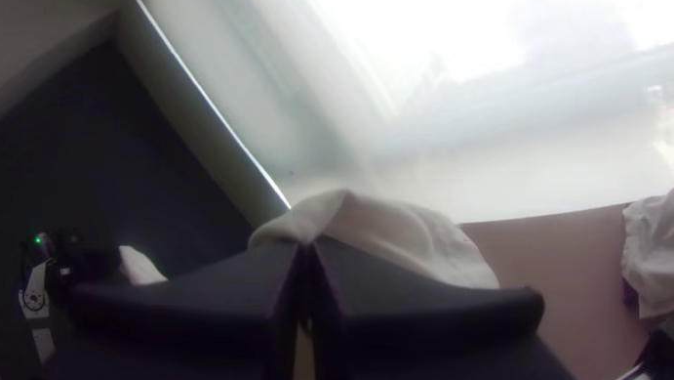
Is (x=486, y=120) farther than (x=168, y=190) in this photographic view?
No

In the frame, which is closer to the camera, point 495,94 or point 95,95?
point 495,94

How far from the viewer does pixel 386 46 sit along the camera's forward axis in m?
0.735

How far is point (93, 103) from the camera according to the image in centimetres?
143.8

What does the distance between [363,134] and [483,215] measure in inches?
16.64

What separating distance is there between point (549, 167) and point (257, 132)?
103.1cm

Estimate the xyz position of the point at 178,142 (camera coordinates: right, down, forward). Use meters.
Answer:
(-0.895, -0.259, 1.742)

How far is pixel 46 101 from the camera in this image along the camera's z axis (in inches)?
49.71

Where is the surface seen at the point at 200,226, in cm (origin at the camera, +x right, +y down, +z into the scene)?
(-76.5, 21.8, 178.3)

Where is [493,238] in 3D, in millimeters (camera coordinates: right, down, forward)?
(352, 116, 696)

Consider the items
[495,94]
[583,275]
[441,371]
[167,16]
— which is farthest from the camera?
[167,16]

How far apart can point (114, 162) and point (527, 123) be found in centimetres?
183.4

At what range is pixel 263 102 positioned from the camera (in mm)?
1133

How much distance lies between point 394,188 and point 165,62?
1147mm

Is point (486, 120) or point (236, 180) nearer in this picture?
point (486, 120)

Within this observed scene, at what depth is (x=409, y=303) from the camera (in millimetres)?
46

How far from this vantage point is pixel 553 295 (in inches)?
19.36

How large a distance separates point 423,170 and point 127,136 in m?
1.538

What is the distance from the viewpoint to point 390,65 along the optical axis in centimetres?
76.9

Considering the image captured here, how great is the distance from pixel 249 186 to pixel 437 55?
119.3cm

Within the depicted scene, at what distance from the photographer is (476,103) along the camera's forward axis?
712 millimetres

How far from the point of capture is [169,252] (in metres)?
1.660

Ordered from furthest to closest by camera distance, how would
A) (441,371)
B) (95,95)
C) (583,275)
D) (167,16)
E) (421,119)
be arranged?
(95,95), (167,16), (421,119), (583,275), (441,371)
